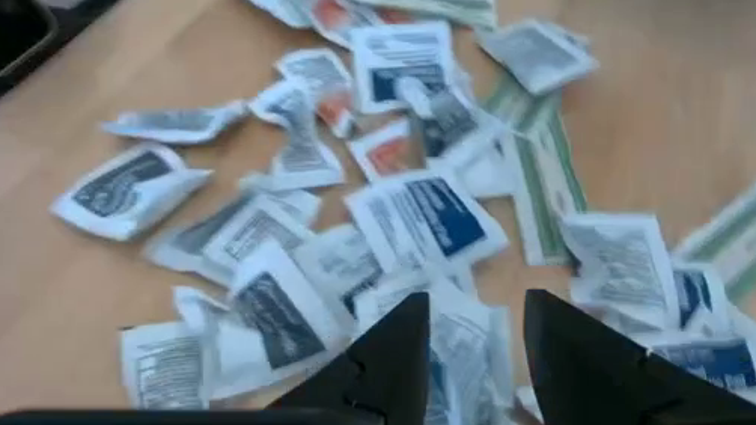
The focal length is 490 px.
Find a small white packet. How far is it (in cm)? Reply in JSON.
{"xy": [398, 50], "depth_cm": 25.2}
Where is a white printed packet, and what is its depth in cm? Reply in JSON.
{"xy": [163, 125], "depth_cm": 21.9}
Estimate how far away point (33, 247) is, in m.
0.19
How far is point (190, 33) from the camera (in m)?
0.26
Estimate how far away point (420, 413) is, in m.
0.09
